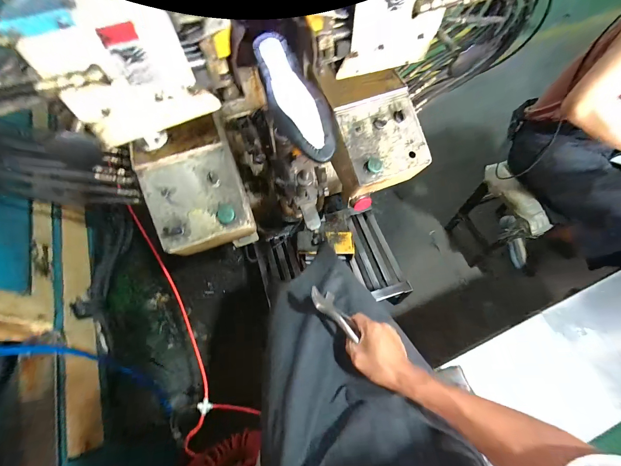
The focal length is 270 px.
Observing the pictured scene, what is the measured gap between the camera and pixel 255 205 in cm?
123.6

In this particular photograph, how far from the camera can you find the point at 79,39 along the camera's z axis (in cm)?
39.4

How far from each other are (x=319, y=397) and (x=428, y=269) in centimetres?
121.8

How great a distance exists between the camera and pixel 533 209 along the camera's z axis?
0.980 m

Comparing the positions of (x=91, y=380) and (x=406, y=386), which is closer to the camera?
(x=406, y=386)

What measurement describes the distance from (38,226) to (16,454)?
1.757ft

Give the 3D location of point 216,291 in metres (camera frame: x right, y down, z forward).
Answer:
(-0.493, 0.307, 1.424)

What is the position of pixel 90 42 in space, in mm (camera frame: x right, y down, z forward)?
(-325, -280, 401)

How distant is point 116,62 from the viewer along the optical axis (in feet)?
1.415

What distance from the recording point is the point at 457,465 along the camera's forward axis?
0.381 meters

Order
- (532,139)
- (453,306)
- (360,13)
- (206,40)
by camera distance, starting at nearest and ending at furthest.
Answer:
(206,40) → (360,13) → (532,139) → (453,306)

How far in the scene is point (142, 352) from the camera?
122.6 cm

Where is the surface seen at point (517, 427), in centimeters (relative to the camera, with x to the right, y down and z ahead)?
(24.6, 23.1, 32.4)

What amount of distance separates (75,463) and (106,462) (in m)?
0.087

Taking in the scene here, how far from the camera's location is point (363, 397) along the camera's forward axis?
0.456m

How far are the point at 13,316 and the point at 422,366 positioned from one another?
866 millimetres

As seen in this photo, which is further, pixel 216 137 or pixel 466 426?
pixel 216 137

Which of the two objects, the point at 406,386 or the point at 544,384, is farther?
the point at 544,384

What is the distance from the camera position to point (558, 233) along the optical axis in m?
1.016

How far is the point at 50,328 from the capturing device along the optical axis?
25.60 inches

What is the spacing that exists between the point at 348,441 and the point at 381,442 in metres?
0.049

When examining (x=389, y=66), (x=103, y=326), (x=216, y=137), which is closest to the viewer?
(x=389, y=66)

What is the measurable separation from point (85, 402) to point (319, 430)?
0.588 metres
